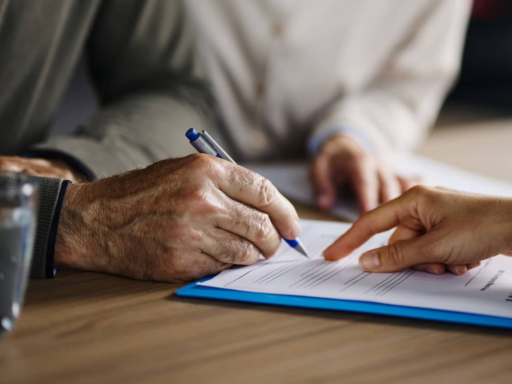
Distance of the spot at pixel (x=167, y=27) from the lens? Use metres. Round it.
1.23

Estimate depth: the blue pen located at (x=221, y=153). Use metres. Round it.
0.84

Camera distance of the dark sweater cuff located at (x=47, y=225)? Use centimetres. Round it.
76

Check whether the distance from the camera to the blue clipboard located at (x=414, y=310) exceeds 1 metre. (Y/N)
N.

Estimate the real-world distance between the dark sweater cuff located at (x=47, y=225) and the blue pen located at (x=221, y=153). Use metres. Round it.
0.14

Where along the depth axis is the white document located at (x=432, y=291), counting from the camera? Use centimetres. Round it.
77

